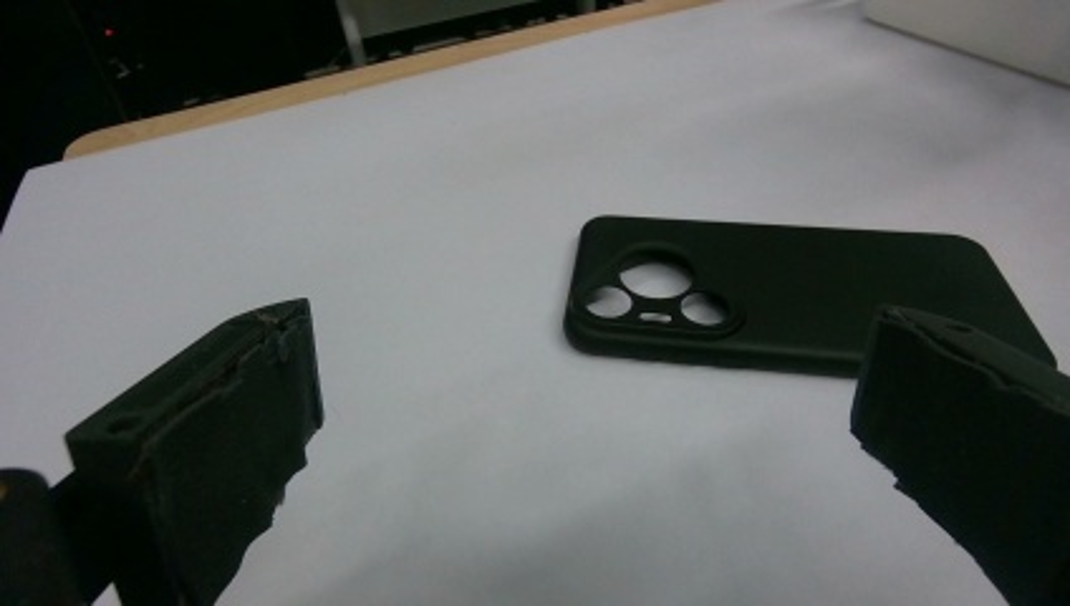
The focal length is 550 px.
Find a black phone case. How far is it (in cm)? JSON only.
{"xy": [796, 284], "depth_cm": 21.0}
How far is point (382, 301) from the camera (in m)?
0.23
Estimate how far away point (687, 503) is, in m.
0.16
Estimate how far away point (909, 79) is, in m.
0.35
